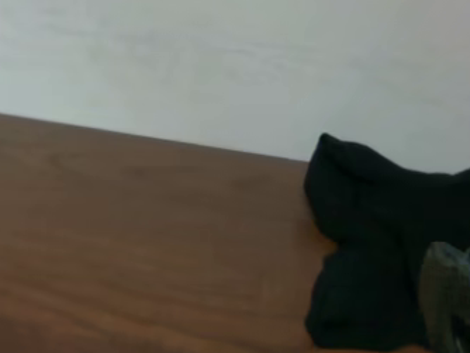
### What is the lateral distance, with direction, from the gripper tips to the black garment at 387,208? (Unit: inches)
Right by 7.7 inches

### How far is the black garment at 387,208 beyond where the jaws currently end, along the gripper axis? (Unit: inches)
12.2 inches

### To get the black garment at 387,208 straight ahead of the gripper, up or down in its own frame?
Down

